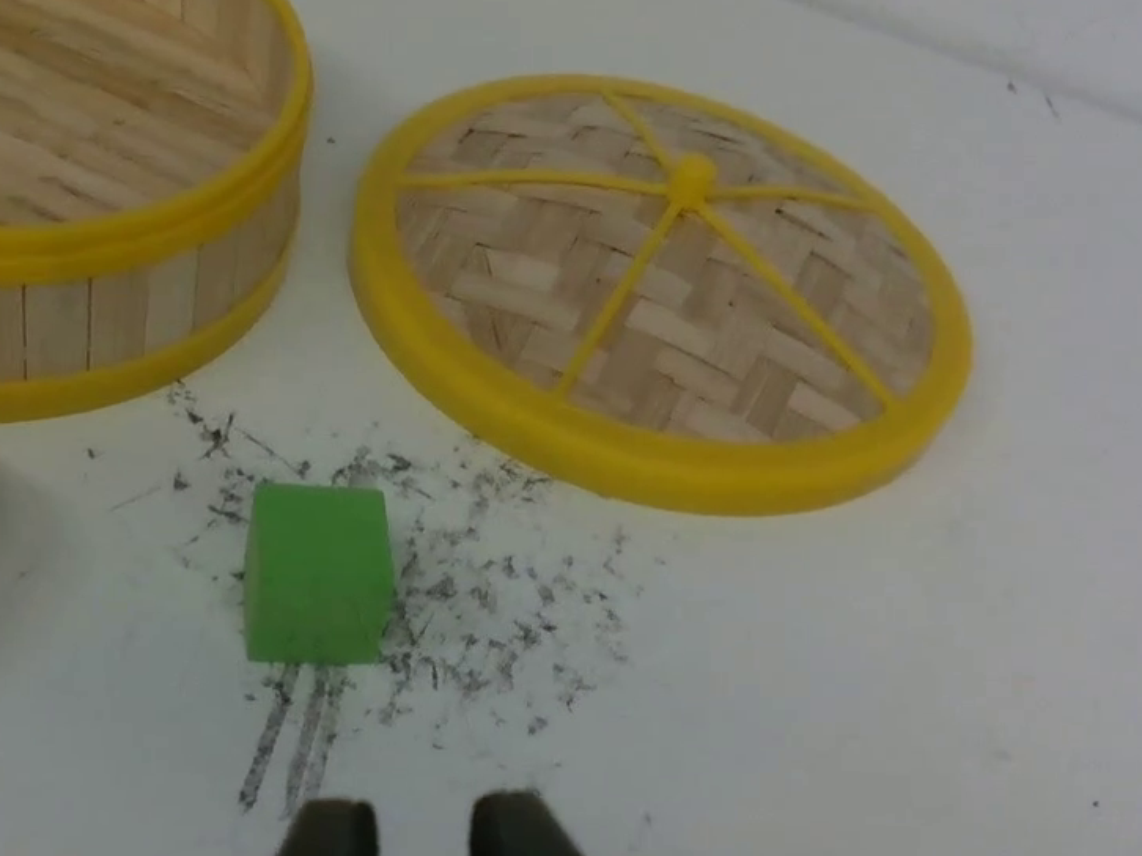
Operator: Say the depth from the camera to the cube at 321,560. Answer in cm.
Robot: 36.0 centimetres
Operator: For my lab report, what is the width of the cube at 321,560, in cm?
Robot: 3.8 centimetres
